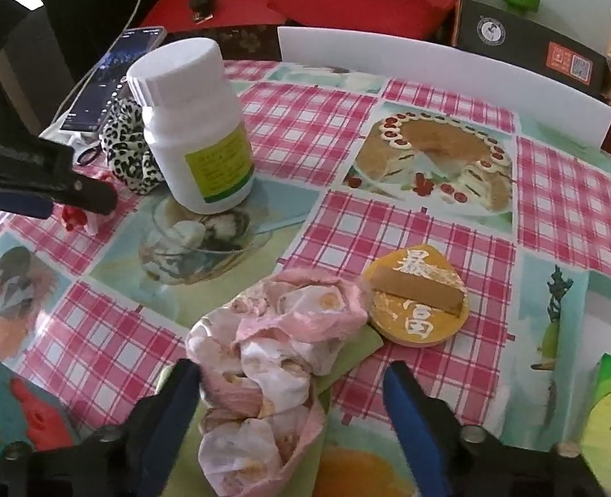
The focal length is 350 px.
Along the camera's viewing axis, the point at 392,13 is 12 inches out.
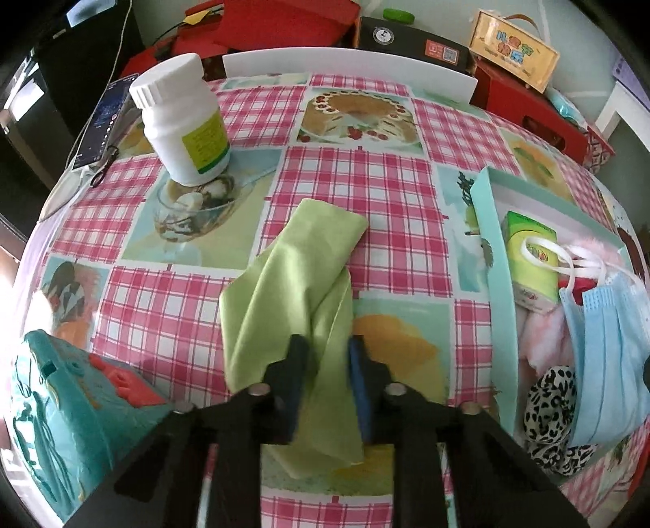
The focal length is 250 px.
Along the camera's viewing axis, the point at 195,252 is 6 inches out.
